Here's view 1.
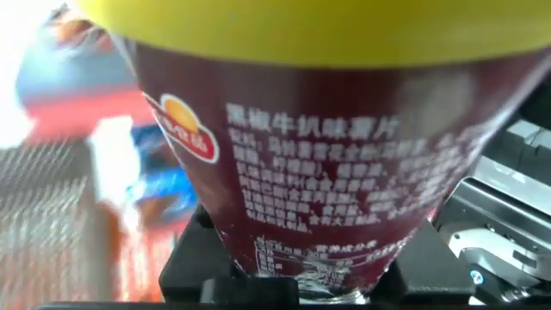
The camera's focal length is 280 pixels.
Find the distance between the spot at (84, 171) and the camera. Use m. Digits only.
0.372
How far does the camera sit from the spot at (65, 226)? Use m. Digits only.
0.349
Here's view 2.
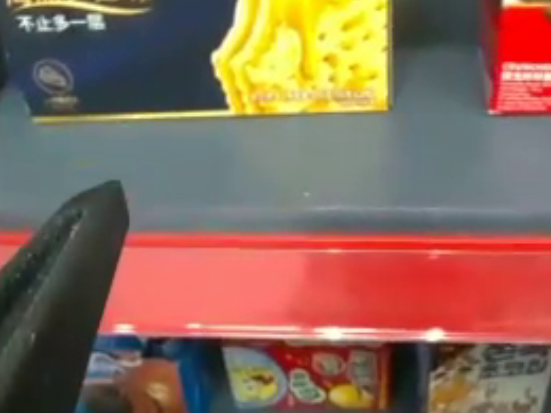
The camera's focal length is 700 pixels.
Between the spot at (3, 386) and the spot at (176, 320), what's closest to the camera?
spot at (3, 386)
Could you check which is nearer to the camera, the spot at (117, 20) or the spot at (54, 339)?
spot at (54, 339)
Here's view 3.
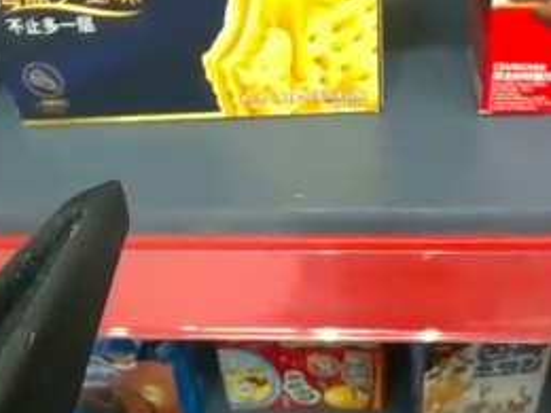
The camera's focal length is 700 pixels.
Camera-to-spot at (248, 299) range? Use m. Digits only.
0.256
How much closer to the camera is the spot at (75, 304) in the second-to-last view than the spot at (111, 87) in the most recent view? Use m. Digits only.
0.199
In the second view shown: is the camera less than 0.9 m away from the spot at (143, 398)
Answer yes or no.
yes
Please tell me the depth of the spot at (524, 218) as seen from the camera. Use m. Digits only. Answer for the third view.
0.245
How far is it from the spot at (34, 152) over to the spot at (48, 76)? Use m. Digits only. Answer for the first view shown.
0.095
